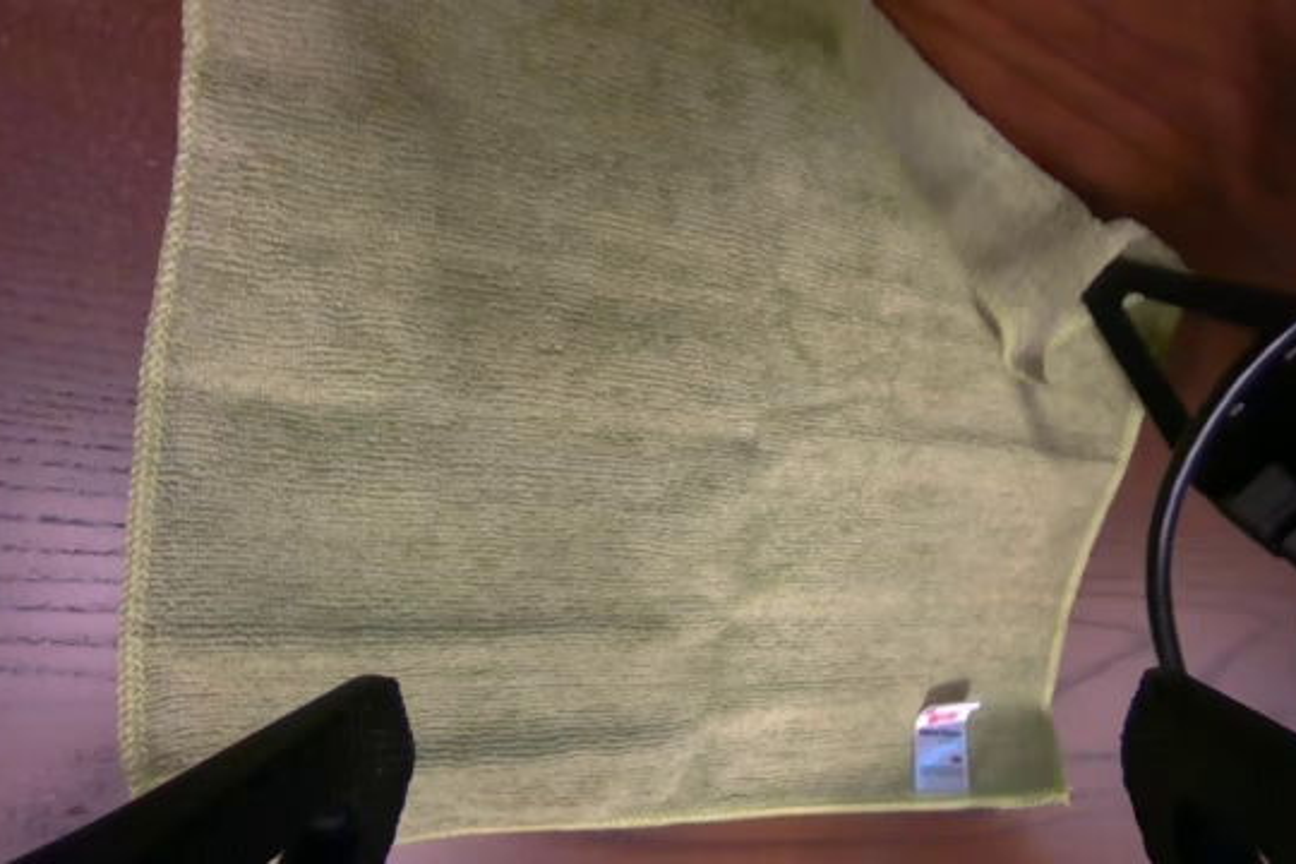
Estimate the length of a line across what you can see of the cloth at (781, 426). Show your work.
Physical size ≈ 32.8 cm
Endpoints: (141, 401), (1131, 440)
Apparent size = √((1131 - 141)² + (440 - 401)²) = 991 px
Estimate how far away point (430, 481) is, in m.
0.207
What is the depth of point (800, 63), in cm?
22.5
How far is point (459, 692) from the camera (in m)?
0.224
